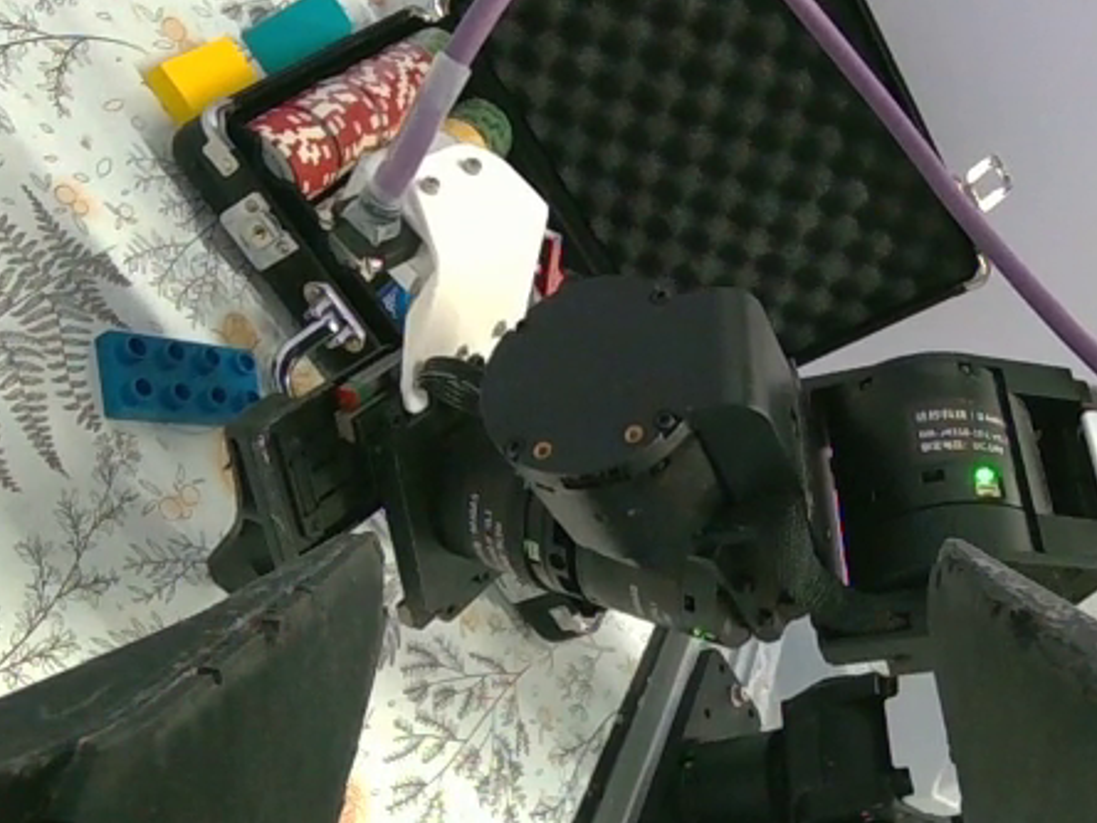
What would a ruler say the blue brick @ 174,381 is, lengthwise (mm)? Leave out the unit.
60
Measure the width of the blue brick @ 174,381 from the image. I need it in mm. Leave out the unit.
32
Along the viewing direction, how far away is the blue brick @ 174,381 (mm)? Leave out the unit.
401
